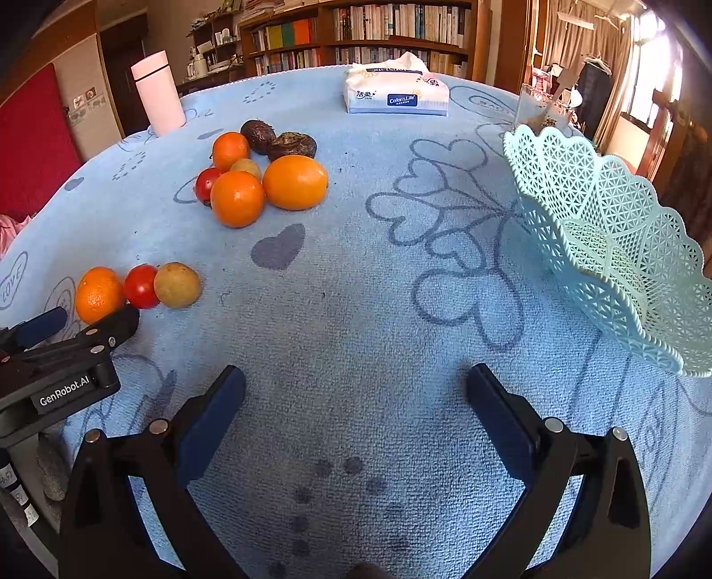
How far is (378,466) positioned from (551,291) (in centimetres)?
13.1

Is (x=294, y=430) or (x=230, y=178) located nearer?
(x=294, y=430)

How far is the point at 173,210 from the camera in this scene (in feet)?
0.611

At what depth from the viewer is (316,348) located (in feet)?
0.388

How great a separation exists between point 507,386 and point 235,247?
16.6 centimetres

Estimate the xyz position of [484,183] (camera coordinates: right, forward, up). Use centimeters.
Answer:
(10.4, 18.7, 8.6)

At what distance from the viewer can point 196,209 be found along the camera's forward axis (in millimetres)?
184

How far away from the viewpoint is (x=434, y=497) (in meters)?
0.079

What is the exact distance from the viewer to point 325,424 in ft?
0.324

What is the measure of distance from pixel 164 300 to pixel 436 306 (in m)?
0.141

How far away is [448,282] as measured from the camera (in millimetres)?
135

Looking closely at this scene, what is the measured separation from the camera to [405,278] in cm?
13.9

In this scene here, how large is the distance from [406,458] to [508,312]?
8.6cm

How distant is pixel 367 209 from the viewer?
171 mm

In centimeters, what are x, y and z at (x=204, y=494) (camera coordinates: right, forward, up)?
(-6.0, 7.6, -8.3)

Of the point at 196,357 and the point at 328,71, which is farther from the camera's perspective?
the point at 328,71

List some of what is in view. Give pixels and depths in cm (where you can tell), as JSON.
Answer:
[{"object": "tissue pack", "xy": [396, 96], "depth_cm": 25.9}, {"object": "utensil", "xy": [567, 80]}, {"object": "mint lattice basket", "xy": [623, 250]}]

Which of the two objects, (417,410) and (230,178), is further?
(230,178)
